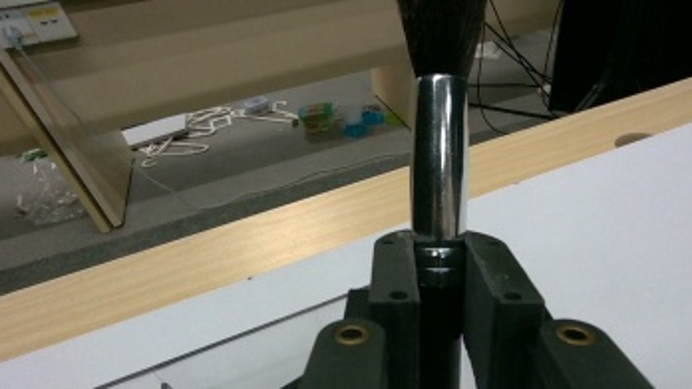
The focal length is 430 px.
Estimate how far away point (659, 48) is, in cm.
116.5
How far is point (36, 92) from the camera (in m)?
1.168
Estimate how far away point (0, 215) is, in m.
1.615
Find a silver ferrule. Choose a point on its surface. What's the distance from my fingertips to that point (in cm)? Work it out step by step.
Where the fingertips would meet: pixel (438, 267), depth ~ 11.4 cm
Silver ferrule: pixel (440, 133), depth ~ 9.2 cm
Forward = object depth - fingertip depth = 9.2 - 11.4 = -2.2 cm
Right of the fingertips ~ -0.1 cm
Down from the fingertips ~ -3.0 cm
Total distance = sqrt(forward**2 + right**2 + down**2) = sqrt((-2.2)**2 + (-0.1)**2 + (-3.0)**2) = 3.7 cm
